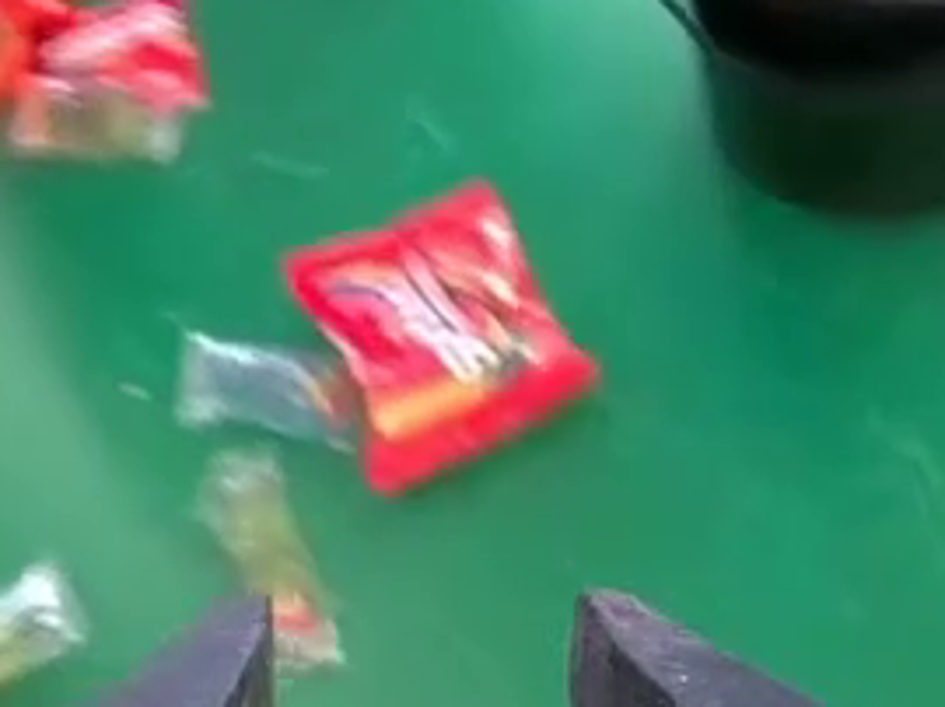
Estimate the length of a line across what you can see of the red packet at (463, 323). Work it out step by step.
Actual size ~ 6.8 cm
Endpoints: (351, 370), (539, 293)
Apparent size = sqrt((539 - 351)**2 + (370 - 293)**2) = 203 px
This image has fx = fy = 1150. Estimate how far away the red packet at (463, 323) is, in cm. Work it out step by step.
Depth = focal length * actual size / apparent size = 1150 * 6.8 / 203 = 38.5 cm
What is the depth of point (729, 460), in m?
0.342
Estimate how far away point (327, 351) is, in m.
0.395
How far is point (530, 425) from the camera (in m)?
0.363
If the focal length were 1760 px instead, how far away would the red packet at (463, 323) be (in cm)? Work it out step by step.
Depth = focal length * actual size / apparent size = 1760 * 6.8 / 203 = 59.0 cm
